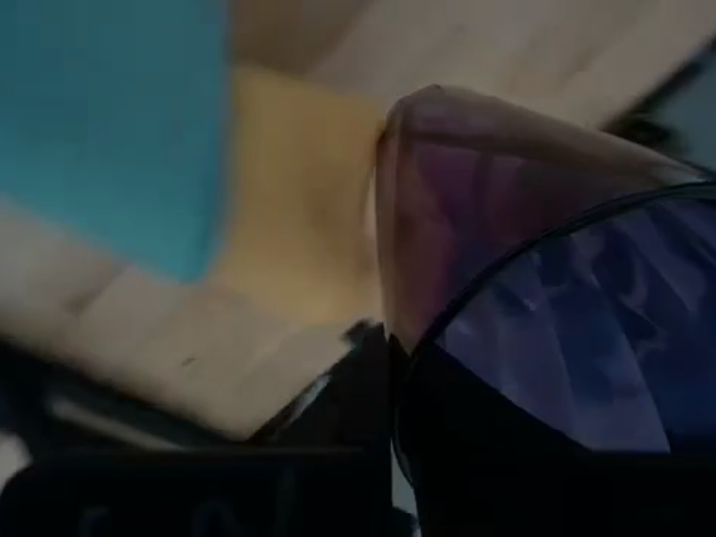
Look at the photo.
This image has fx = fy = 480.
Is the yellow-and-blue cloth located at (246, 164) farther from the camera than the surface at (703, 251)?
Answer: yep
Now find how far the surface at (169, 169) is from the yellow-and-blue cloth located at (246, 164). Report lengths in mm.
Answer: 39 mm
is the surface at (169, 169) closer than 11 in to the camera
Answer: yep
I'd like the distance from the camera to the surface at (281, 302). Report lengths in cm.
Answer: 18.0 cm
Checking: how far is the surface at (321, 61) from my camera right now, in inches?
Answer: 12.1 in
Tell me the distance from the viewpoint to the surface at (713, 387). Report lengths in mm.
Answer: 119 mm
